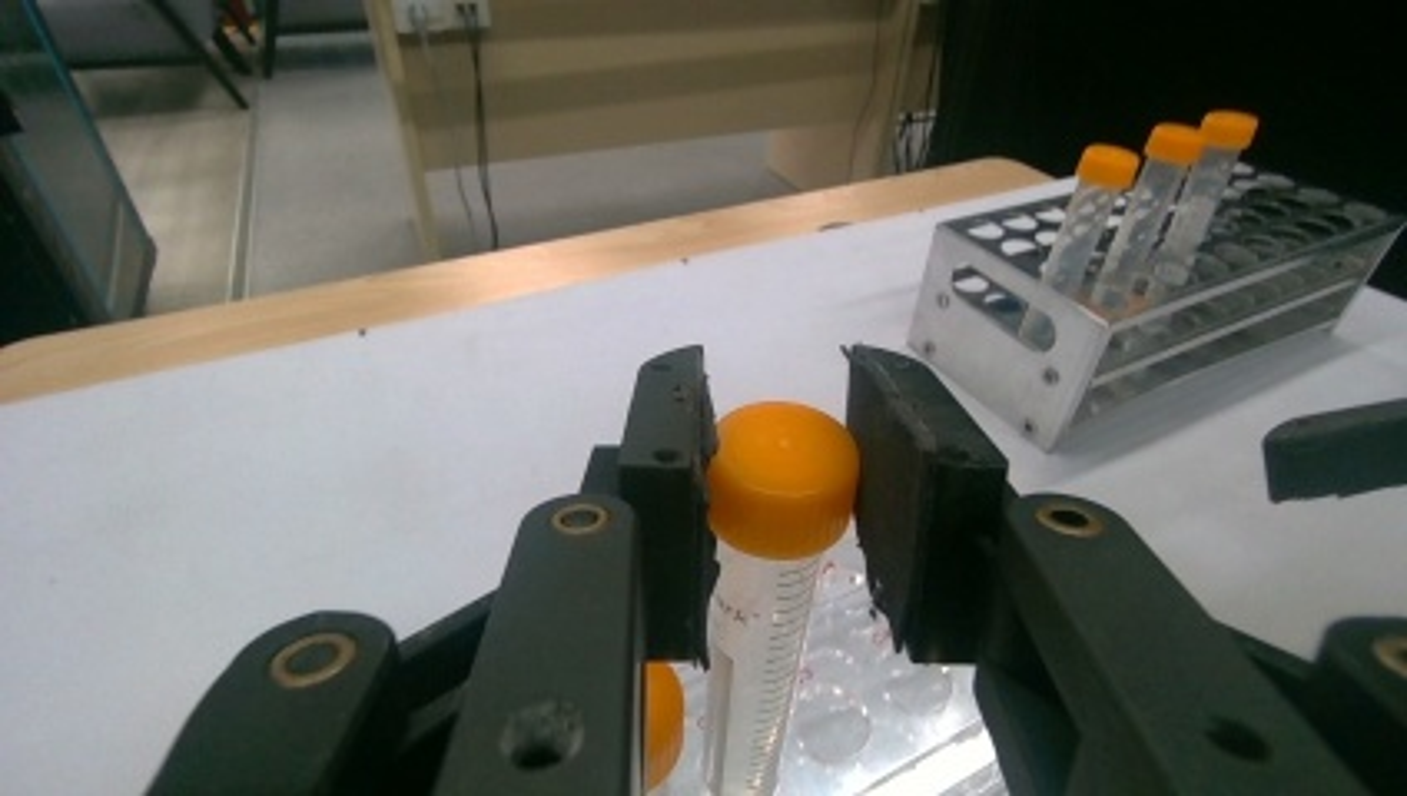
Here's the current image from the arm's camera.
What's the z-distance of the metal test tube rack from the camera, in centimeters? 34.1
